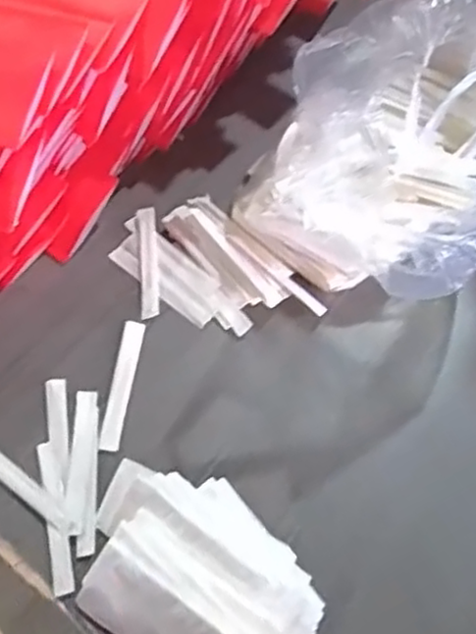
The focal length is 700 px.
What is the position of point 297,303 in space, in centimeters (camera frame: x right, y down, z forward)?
(4.4, -1.0, 51.3)

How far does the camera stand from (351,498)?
464 mm

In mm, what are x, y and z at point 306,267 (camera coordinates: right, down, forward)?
(50, -36, 510)

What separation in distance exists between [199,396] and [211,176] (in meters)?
0.193

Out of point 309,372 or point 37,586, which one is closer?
point 37,586

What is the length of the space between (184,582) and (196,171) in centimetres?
31.7

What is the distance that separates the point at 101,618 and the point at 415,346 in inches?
10.94

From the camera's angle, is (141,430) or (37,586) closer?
(37,586)

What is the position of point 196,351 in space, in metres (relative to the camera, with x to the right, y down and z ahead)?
(-0.029, 0.024, 0.499)

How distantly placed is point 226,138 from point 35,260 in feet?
0.633

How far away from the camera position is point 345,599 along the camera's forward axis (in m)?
0.438

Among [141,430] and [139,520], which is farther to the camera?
[141,430]

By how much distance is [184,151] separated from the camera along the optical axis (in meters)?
0.581

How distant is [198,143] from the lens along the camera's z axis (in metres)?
0.583

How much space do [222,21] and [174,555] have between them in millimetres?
369

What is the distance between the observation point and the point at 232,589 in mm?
404

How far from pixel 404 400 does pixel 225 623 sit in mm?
195

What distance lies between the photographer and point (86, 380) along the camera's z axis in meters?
0.481

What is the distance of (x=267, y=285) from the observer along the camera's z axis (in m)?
0.512

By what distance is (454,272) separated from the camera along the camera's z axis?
42.4 cm

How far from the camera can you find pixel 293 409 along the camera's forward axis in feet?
1.596
